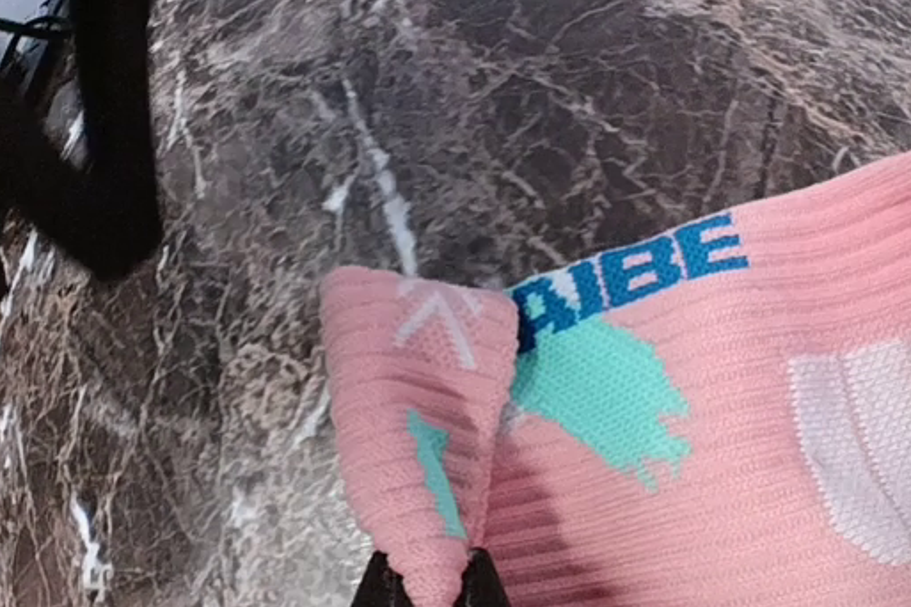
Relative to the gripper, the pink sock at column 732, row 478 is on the right.
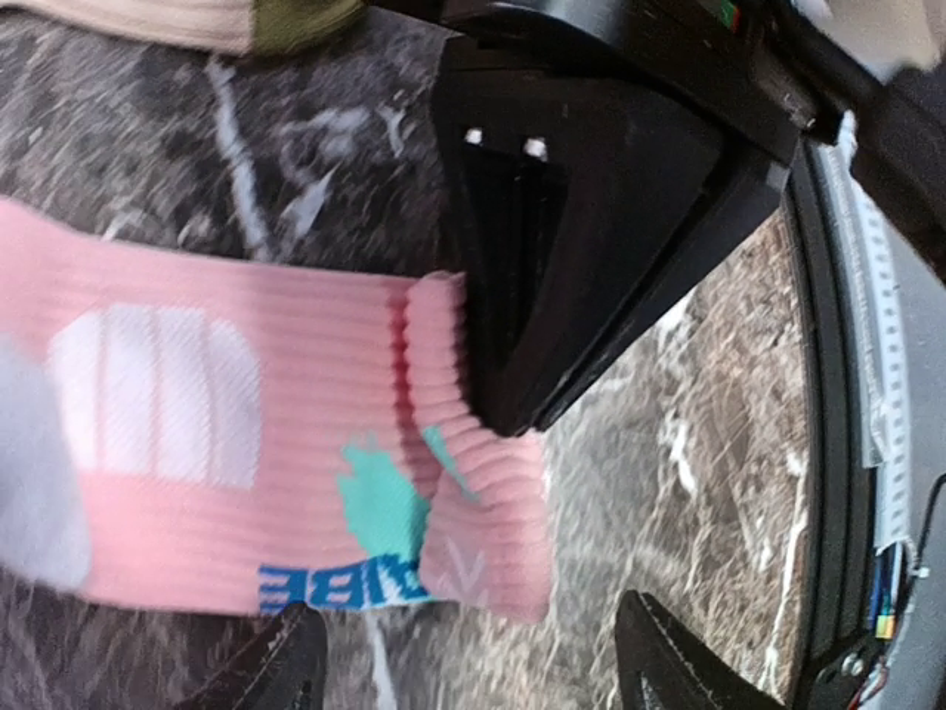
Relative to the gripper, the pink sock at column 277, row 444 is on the left.
